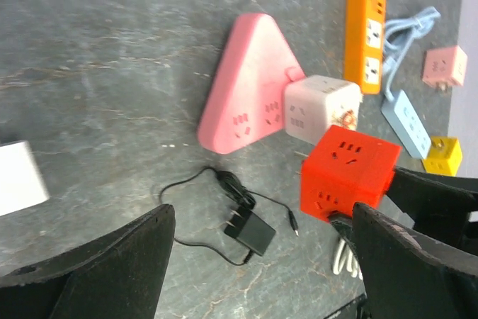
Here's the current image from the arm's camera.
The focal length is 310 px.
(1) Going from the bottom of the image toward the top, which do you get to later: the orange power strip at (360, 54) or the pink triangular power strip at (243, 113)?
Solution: the orange power strip
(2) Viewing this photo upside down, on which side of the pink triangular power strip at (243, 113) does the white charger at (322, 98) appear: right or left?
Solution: left
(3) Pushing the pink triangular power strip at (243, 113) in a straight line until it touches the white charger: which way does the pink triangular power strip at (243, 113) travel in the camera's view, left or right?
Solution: right
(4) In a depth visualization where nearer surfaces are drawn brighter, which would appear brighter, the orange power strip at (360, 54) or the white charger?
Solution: the white charger
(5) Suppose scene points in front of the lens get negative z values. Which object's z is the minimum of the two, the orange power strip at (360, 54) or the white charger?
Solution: the orange power strip
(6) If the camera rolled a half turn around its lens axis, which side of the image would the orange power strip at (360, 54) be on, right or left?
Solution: left
